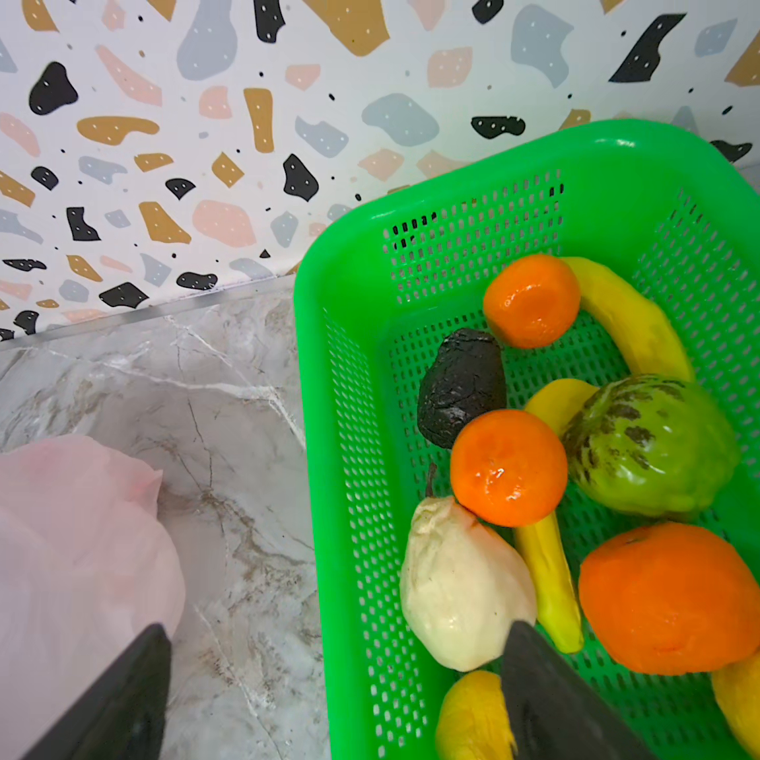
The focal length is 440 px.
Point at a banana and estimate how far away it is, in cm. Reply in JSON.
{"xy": [631, 323], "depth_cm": 29.1}
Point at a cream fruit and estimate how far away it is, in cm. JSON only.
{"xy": [461, 582], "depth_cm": 22.2}
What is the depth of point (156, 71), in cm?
32.5
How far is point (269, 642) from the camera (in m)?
0.309
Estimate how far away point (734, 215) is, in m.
0.238
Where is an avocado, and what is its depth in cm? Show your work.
Pixel: (461, 383)
Edge pixels: (417, 415), (501, 354)
Size in the image = sqrt((501 - 417)^2 + (415 - 354)^2) = 104 px
Actual size: about 6.6 cm
Depth = focal length * actual size / size in the image = 440 * 6.6 / 104 = 27.9 cm
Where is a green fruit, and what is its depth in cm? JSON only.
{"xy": [652, 447], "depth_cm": 21.4}
